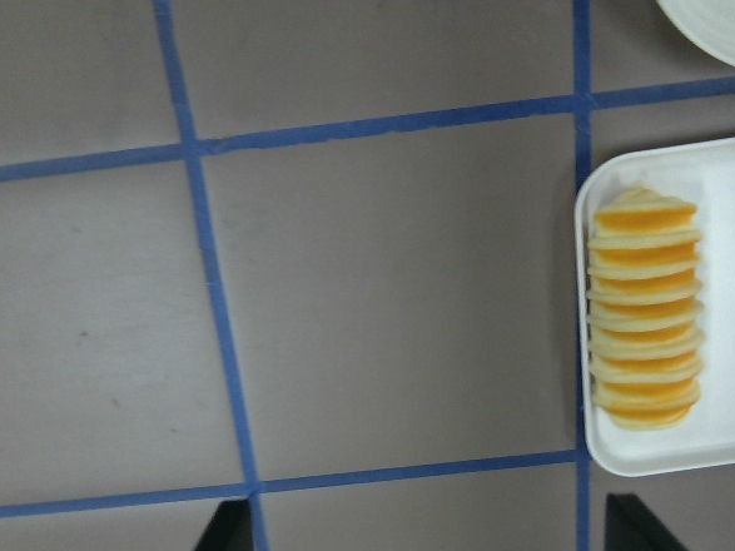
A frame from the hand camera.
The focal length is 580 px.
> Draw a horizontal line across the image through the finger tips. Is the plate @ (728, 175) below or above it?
above
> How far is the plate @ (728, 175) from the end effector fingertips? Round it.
roughly 31 cm
